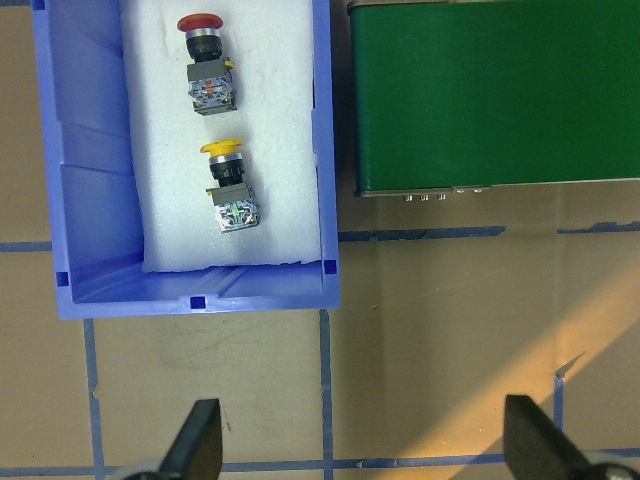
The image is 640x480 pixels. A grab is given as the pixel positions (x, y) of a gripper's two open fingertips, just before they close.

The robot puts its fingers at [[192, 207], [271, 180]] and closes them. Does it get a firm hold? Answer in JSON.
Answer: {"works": true}

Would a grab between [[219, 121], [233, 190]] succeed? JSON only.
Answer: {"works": false, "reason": "finger_hits_object"}

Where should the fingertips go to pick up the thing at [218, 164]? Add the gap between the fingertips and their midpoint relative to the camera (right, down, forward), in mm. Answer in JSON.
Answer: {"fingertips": [[198, 195], [262, 180]], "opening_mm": 60, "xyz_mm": [-84, -49, 422]}

